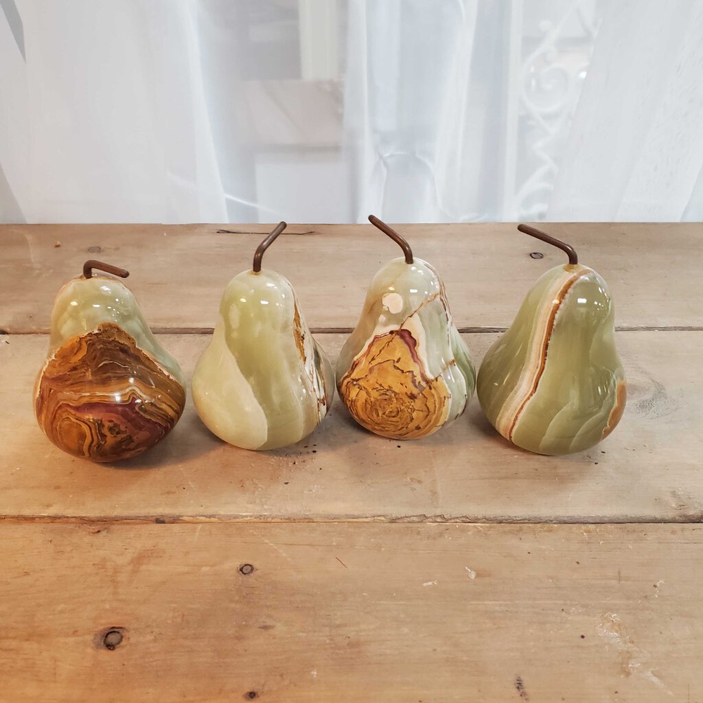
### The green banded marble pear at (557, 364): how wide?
6.7cm or so.

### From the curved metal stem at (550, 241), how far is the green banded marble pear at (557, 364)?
It comes to 5.8cm.

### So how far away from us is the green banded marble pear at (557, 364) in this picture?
Around 51.3cm.

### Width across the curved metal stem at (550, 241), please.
I'd put it at 0.4cm.

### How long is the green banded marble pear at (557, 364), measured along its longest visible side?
I'd say 9.8cm.

